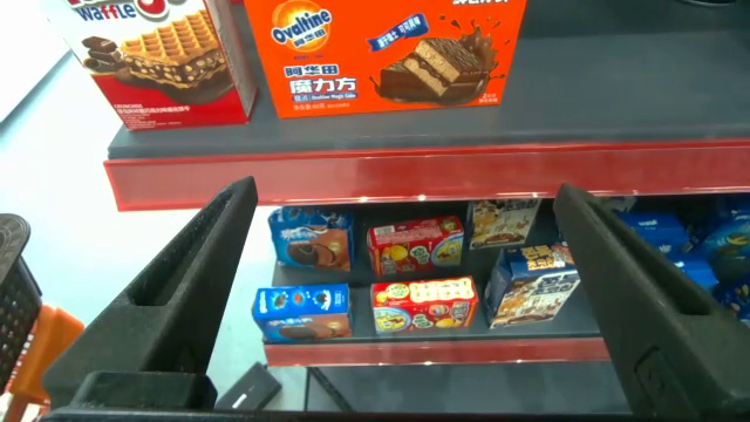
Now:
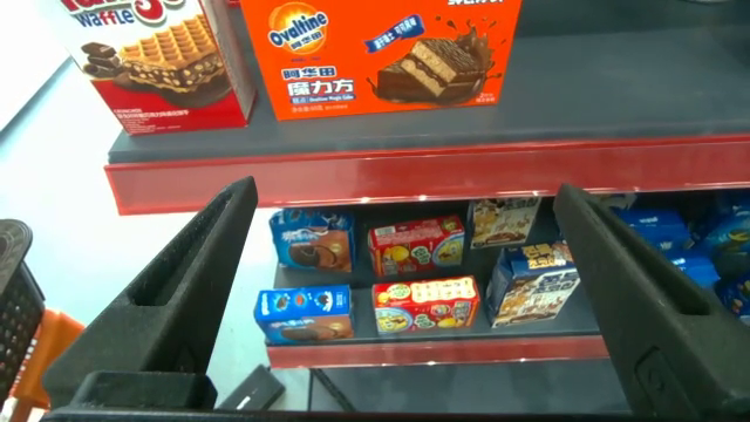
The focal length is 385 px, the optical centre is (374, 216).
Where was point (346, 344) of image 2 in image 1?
[343, 343]
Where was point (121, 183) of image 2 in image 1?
[120, 179]
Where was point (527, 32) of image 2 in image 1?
[531, 33]
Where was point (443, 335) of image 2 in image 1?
[441, 336]
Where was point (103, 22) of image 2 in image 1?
[105, 16]
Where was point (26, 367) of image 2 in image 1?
[22, 362]
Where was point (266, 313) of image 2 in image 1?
[264, 311]
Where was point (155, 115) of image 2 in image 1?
[155, 111]
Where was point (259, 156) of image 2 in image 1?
[260, 153]
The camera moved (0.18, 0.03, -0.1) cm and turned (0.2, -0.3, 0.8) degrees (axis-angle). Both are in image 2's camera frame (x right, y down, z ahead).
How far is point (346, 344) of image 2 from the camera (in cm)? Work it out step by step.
In image 1: (343, 343)
Lens distortion: small
Corrected for the turn = (343, 343) rotated by (-0.2, 0.3, -0.8) degrees = (347, 345)
Disparity in x = 347 − 346 = 1 px, too small to triangulate
Estimated depth ≈ 53.2 cm
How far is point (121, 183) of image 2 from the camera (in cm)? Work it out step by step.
In image 1: (120, 179)
Lens distortion: small
Corrected for the turn = (120, 179) rotated by (-0.2, 0.3, -0.8) degrees = (122, 184)
Disparity in x = 122 − 121 = 1 px, too small to triangulate
Estimated depth ≈ 27.1 cm
